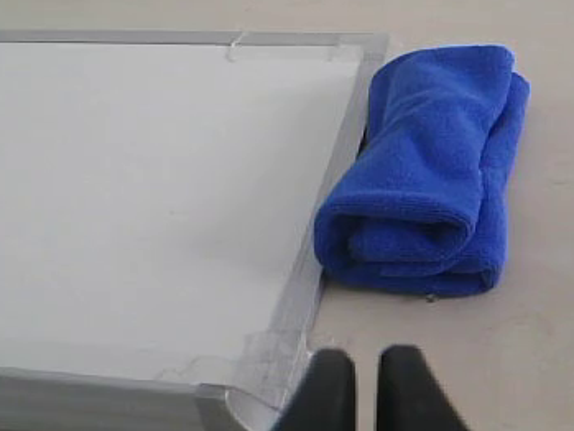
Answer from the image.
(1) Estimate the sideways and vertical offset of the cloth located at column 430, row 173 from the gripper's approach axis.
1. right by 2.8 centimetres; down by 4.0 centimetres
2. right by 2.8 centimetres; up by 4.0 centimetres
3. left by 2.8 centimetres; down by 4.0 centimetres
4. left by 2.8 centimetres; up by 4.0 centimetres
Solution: 1.
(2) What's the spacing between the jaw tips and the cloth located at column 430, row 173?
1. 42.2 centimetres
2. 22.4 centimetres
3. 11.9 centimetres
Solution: 2.
